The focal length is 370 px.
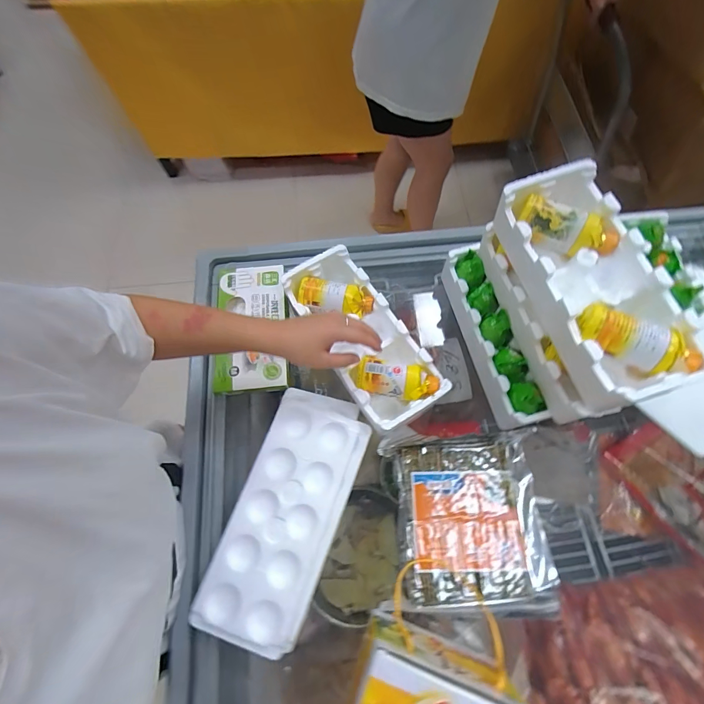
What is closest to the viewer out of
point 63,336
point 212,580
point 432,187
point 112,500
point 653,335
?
point 112,500

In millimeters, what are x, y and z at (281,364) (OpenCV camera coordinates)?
(-109, 17, 585)

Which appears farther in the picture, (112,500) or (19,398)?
(112,500)

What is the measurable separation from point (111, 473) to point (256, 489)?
9.95 inches

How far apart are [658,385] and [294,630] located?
489 millimetres

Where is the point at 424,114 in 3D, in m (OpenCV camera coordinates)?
(0.197, -0.639, 0.946)

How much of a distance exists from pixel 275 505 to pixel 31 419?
0.320m

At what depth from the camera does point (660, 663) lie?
0.558m

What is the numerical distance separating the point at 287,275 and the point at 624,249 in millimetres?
456

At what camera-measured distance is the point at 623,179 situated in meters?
1.113

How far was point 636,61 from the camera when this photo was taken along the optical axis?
97.9cm

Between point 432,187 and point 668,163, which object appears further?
point 432,187

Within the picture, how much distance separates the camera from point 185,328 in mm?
423

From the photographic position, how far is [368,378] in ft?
1.743

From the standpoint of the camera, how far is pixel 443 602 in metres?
0.469

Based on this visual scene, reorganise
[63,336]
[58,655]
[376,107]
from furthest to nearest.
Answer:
1. [376,107]
2. [63,336]
3. [58,655]

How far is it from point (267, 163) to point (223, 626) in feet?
5.747

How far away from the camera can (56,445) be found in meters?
0.241

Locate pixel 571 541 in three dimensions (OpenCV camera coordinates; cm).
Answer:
(43.3, 37.0, 72.0)

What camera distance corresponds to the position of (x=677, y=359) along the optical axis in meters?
0.374

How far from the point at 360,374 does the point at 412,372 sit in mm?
76

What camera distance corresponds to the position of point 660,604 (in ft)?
1.966

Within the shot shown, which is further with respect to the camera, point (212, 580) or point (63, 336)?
point (212, 580)
